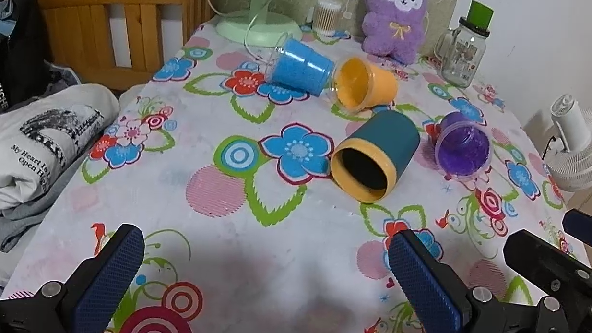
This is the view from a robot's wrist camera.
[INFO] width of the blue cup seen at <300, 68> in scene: 81 millimeters.
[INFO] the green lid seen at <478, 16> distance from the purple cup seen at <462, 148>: 310 millimeters.
